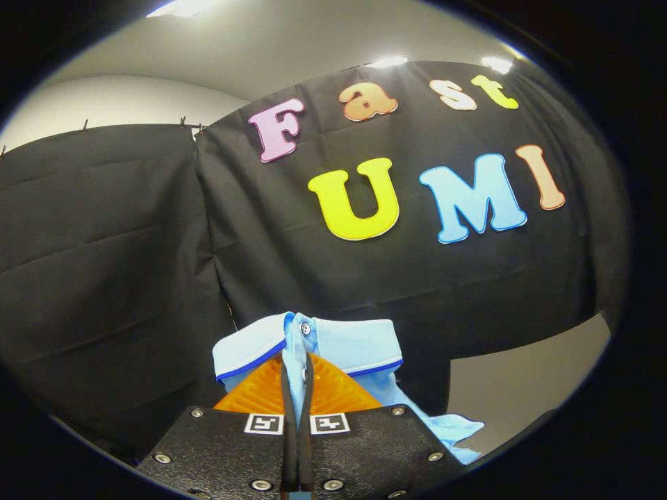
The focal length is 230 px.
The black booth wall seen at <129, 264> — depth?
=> 540 mm
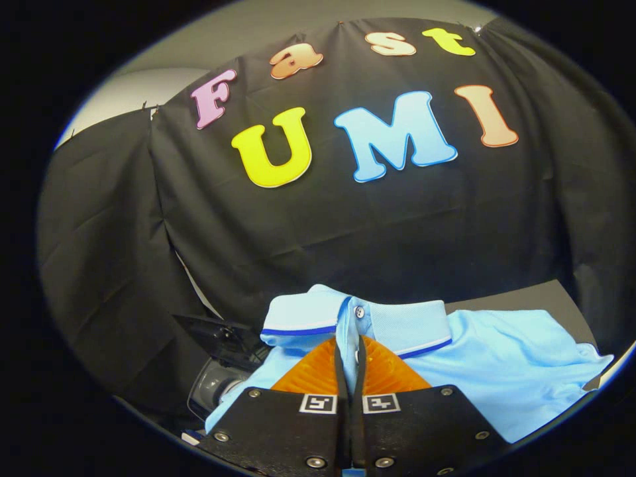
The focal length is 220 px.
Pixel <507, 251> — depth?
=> 573 mm
